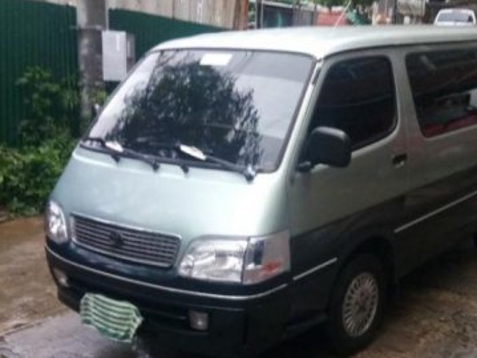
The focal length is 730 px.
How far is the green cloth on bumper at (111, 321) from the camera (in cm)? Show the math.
Edges: (79, 307), (142, 323)
True size ≈ 33.5 cm
Size in the image = √((142 − 79)² + (323 − 307)²) = 65 px
Distance from the camera = focal length × true size ÷ size in the image = 730 × 33.5 ÷ 65 = 376.2 cm
